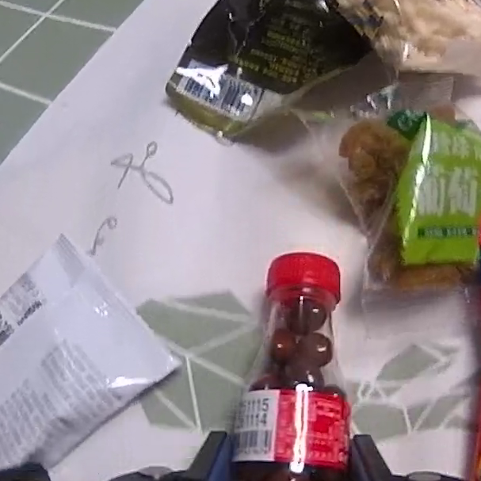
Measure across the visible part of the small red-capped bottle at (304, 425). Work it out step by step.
True size ≈ 2.6 cm
Opposite edges: (234, 423), (348, 427)
Size in the image = sqrt((348 - 234)^2 + (427 - 423)^2) = 114 px
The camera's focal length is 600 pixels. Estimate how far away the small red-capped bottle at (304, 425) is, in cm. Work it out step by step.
Distance = focal length * true size / size in the image = 600 * 2.6 / 114 = 13.7 cm
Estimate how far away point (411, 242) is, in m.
0.160
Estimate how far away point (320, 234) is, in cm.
19.6
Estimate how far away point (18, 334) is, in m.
0.177
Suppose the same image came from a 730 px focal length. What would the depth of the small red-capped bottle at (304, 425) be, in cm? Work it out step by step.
Distance = focal length * true size / size in the image = 730 * 2.6 / 114 = 16.6 cm
